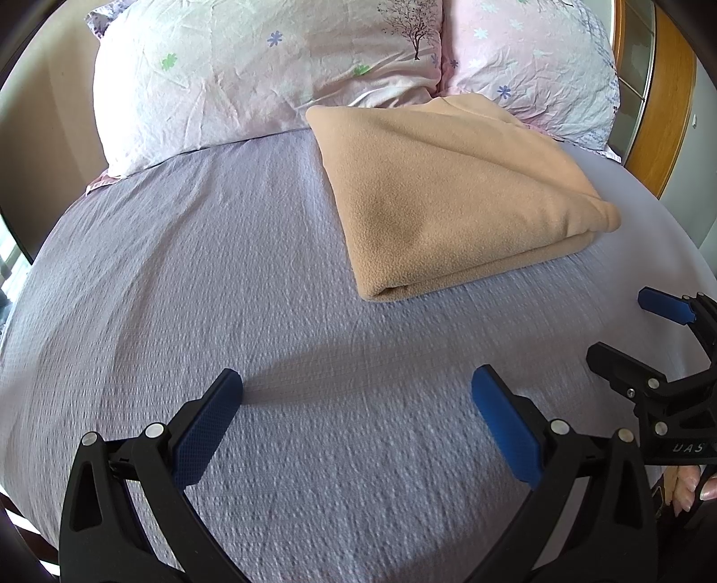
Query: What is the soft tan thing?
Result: It is a folded piece of fleecy cloth.
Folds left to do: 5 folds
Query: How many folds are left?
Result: There are 5 folds left to do.
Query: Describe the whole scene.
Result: A folded tan cloth lies on a bed covered with a greyish-lilac sheet, with pale patterned pillows behind it. Black gripper jaws with blue pads reach in from the bottom, and part of another similar gripper and some fingertips show at the right edge.
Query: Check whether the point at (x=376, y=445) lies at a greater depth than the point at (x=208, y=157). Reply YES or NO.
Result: NO
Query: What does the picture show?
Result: The picture shows a folded tan cloth on a bed with patterned pillows, seen past a gripper's black and blue jaws.
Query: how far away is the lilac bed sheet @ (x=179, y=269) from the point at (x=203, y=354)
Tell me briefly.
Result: My estimate is 6.6 cm.
